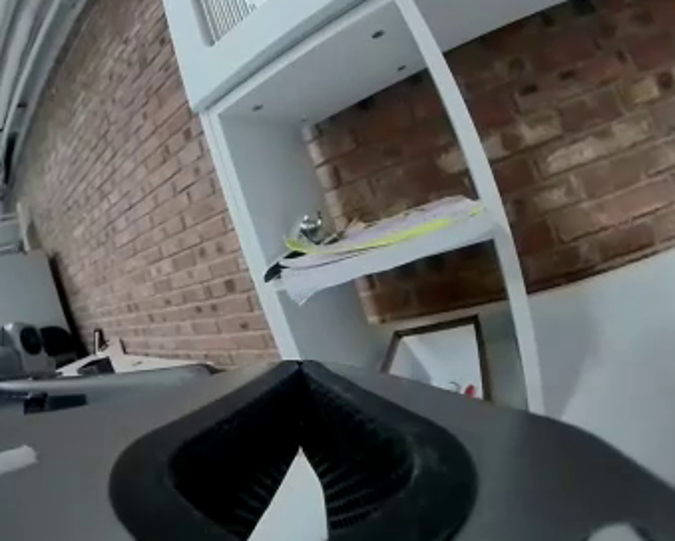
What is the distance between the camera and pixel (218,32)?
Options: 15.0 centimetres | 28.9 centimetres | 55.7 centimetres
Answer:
28.9 centimetres
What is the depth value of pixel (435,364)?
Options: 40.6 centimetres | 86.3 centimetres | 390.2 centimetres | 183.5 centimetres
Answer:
40.6 centimetres
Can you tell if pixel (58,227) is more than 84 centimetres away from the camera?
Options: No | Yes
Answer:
Yes
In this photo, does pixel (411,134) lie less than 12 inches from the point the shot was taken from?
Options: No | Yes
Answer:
No
